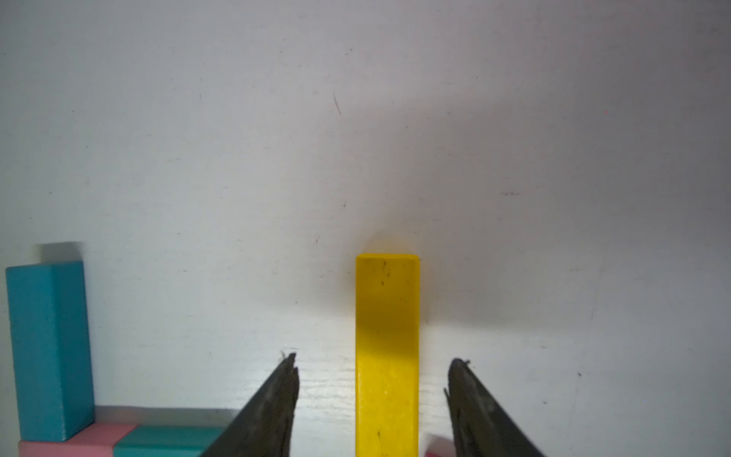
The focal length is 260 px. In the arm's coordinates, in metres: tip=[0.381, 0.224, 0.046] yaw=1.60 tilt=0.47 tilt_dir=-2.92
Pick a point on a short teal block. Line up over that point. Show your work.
Short teal block: at (67, 364)
Spot straight below the gripper: (380, 348)
Gap right in the picture ≈ -0.168 m
Gap up in the picture ≈ -0.018 m
Picture right, in the arm's axes = (cos(yaw), sin(yaw)) = (cos(1.60), sin(1.60)) = (-0.029, 1.000)
Picture up, in the arm's axes = (-sin(yaw), cos(yaw)) = (-1.000, -0.029)
Move = gap right × picture right + gap up × picture up = -0.168 × (-0.029, 1.000) + (-0.018) × (-1.000, -0.029) = (0.023, -0.167) m
Goal = tip + move = (0.381, 0.224) + (0.023, -0.167) = (0.404, 0.057) m
Length of the move = √(0.023² + (-0.167)²) = 0.169 m
Already lined up (within 0.02 m)? 0.169 ≥ 0.02, so no
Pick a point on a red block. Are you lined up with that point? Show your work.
Red block: at (92, 443)
Spot straight below the gripper: (380, 348)
Gap right in the picture ≈ -0.150 m
Gap up in the picture ≈ -0.055 m
Picture right, in the arm's axes = (cos(yaw), sin(yaw)) = (cos(1.60), sin(1.60)) = (-0.029, 1.000)
Picture up, in the arm's axes = (-sin(yaw), cos(yaw)) = (-1.000, -0.029)
Move = gap right × picture right + gap up × picture up = -0.150 × (-0.029, 1.000) + (-0.055) × (-1.000, -0.029) = (0.059, -0.148) m
Goal = tip + move = (0.381, 0.224) + (0.059, -0.148) = (0.440, 0.076) m
Length of the move = √(0.059² + (-0.148)²) = 0.159 m
Lined up (within 0.02 m)? 0.159 ≥ 0.02, so no
